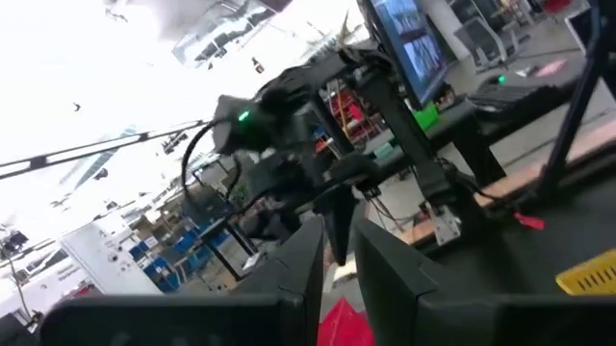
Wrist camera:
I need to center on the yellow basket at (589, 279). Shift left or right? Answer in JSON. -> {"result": "right"}
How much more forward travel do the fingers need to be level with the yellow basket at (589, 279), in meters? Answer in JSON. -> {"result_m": 0.195}
